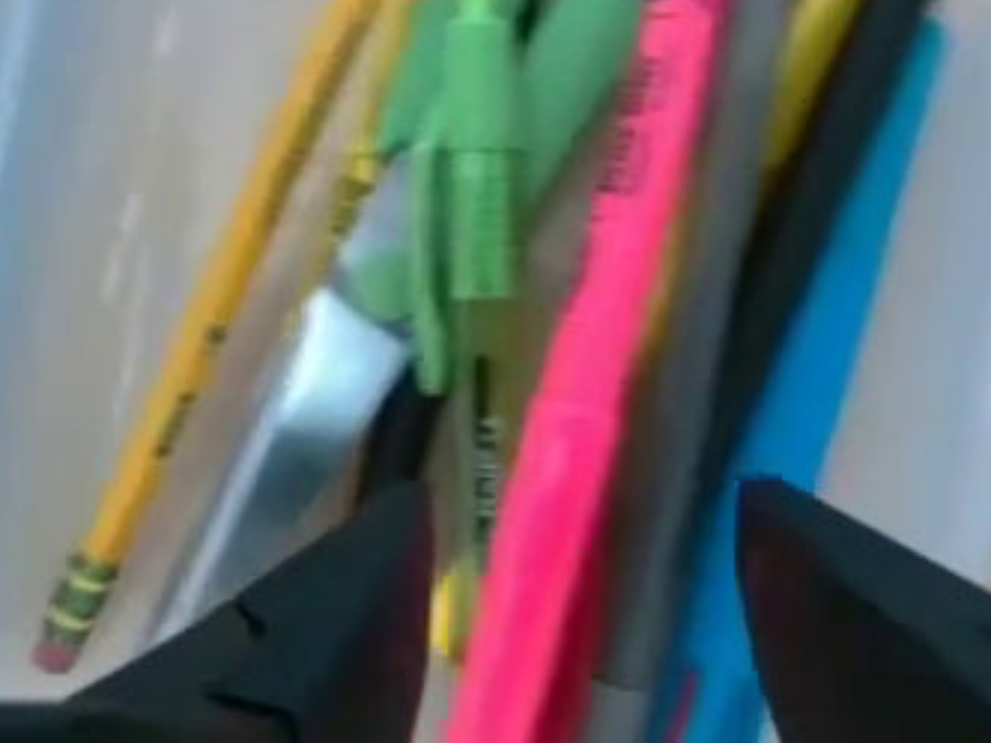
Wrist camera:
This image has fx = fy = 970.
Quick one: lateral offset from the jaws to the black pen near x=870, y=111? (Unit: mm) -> 39 millimeters to the right, approximately.
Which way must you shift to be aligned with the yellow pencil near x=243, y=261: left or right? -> The answer is left.
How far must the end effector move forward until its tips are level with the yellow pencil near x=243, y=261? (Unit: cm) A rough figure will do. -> Around 5 centimeters forward.
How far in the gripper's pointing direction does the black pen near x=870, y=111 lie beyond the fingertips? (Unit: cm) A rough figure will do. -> Still 4 centimeters.
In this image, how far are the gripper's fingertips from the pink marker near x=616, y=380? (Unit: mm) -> About 20 millimeters straight-line.
